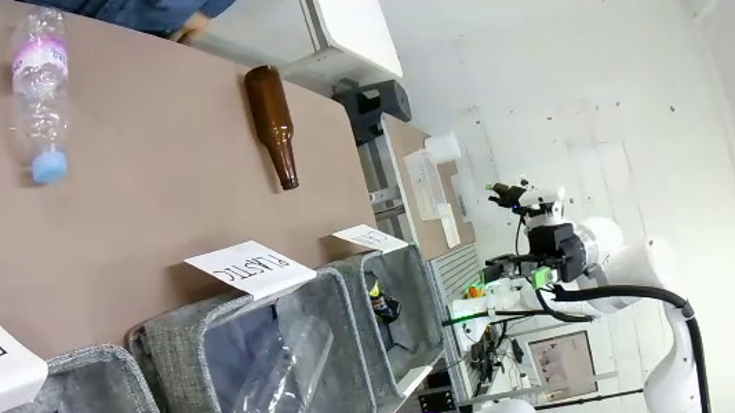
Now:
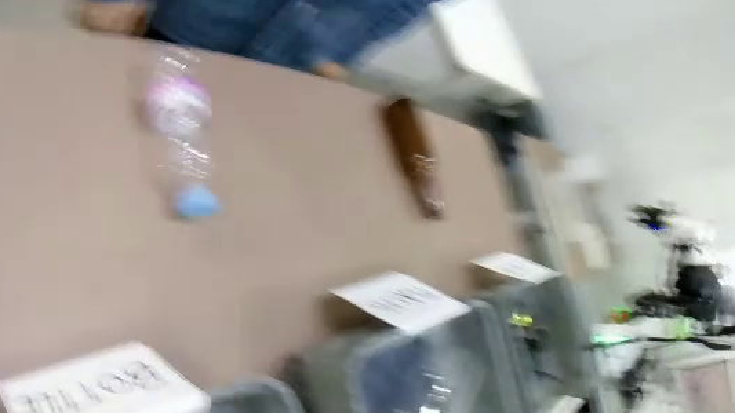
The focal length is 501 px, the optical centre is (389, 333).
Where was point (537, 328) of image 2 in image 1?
[388, 298]
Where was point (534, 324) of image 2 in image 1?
[385, 294]
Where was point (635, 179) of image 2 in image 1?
[494, 161]
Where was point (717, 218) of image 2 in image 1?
[576, 200]
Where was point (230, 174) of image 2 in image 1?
[83, 137]
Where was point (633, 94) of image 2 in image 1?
[499, 78]
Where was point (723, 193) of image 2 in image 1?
[583, 176]
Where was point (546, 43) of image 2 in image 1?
[417, 25]
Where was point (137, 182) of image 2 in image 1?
out of view
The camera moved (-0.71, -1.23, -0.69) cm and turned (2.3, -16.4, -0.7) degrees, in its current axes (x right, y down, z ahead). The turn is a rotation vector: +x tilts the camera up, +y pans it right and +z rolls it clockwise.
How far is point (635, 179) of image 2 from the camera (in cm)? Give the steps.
In image 1: (494, 161)
Lens distortion: too large to triangulate
Depth by eye: about 298.8 cm
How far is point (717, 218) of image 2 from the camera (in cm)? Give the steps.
In image 1: (576, 200)
Lens distortion: too large to triangulate
Depth by eye: about 269.6 cm
